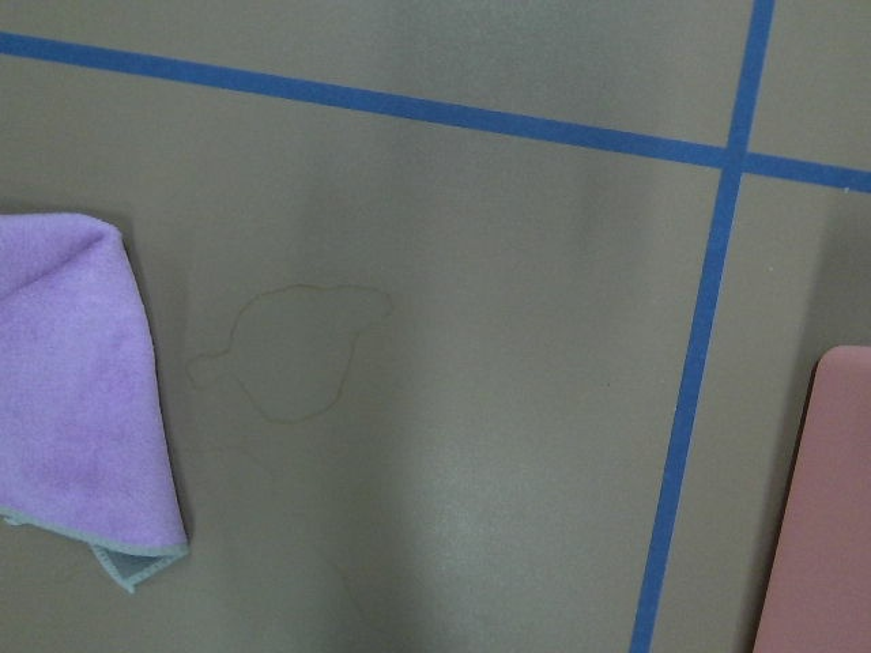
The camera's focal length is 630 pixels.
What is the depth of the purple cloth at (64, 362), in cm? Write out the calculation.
Physical size ≈ 17.1 cm
Edges: (38, 215), (99, 560)
Size in the image = √((99 - 38)² + (560 - 215)²) = 350 px
Distance from the camera = focal length · physical size / size in the image = 630 · 17.1 / 350 = 30.8 cm
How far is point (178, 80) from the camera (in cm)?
30.3
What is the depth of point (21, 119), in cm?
30.5
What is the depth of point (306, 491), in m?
0.316
